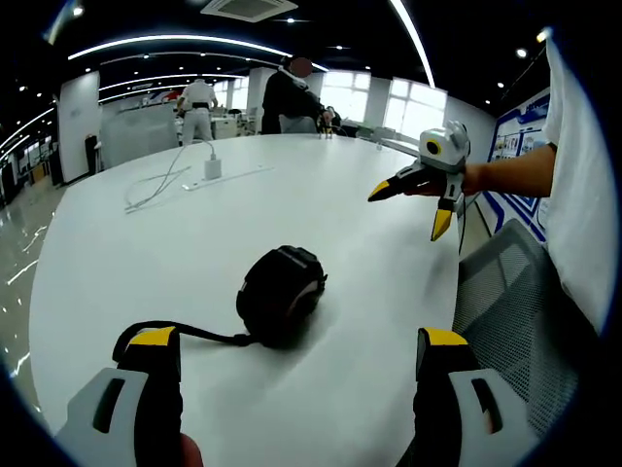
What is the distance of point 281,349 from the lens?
0.179 m

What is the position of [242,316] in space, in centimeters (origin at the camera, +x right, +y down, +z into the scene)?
(-5.4, 6.8, 16.2)

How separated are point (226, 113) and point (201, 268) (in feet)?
17.954

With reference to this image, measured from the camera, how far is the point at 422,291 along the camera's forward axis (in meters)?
0.267

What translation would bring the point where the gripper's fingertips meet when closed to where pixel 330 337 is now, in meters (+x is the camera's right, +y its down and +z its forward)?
(0.024, 0.047, 0.083)

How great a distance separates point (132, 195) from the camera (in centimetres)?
39.2

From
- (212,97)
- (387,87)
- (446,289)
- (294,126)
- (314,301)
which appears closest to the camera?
(314,301)

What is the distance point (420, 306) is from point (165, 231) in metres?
0.423

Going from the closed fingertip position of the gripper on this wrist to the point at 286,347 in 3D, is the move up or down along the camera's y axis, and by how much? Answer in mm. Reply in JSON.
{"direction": "down", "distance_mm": 51}

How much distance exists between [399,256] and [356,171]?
0.492 m

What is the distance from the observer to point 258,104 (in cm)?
496.7

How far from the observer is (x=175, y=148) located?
83.2 centimetres

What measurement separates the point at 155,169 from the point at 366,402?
820mm

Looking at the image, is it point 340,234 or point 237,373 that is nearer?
point 237,373

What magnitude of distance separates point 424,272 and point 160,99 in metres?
7.213

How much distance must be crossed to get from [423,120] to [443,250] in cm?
527.1

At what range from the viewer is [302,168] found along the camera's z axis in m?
0.663

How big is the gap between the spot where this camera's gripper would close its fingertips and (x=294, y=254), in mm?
74

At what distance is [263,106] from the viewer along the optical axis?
1353mm

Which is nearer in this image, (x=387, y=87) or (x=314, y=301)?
(x=314, y=301)

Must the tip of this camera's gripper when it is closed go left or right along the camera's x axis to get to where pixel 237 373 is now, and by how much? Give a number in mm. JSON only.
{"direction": "left", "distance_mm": 65}

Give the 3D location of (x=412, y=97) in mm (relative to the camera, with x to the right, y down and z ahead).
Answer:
(2697, -3498, 3741)

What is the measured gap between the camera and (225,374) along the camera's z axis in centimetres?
14.7

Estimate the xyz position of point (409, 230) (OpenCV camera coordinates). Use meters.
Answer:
(0.234, -0.016, 0.418)

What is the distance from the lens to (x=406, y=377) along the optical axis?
0.159 m

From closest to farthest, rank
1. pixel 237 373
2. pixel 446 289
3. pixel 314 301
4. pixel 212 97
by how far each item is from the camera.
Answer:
1. pixel 237 373
2. pixel 314 301
3. pixel 446 289
4. pixel 212 97

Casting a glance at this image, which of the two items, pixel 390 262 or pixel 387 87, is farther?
pixel 387 87
